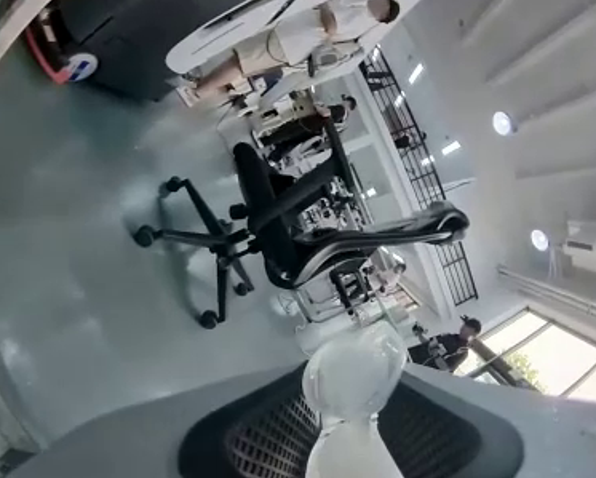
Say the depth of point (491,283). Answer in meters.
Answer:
5.492 meters
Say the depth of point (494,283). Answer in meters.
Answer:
5.474 meters
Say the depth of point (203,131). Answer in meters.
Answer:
1.796 meters
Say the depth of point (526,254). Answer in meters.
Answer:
4.888 meters
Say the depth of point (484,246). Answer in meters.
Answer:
5.444 meters
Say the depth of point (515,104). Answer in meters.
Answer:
4.058 meters
